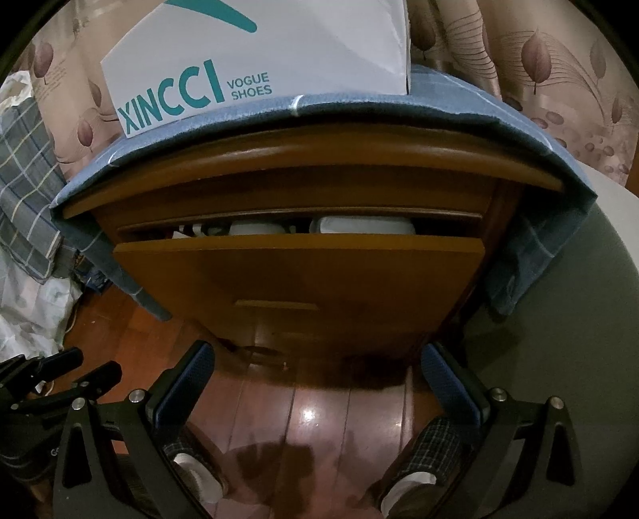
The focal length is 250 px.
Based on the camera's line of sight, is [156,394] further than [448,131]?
No

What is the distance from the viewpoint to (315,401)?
0.463 metres

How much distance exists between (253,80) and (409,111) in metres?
0.110

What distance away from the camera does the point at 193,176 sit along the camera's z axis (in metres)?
0.132

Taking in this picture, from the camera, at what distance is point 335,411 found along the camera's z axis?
1.464 ft

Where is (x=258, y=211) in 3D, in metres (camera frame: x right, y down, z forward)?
(-0.050, -0.050, 0.197)

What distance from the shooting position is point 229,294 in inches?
10.31

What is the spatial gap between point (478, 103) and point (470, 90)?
73mm

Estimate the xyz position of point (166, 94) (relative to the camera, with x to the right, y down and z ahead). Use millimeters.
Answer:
(-132, -154, 141)

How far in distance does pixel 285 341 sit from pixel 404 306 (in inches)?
9.35

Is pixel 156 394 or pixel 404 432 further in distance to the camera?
pixel 404 432

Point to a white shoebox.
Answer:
(260, 52)

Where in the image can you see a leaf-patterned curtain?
(559, 72)

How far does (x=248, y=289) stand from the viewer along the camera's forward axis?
0.247 meters

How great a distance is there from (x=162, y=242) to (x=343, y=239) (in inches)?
6.96

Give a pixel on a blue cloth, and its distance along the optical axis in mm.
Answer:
[399, 106], 80 mm

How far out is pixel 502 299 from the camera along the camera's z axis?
201 mm

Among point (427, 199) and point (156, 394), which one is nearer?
point (156, 394)

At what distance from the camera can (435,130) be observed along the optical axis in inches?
4.06

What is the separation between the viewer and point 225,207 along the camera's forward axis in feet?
0.639

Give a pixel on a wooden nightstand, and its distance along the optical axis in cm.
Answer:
[315, 159], 12.0 cm
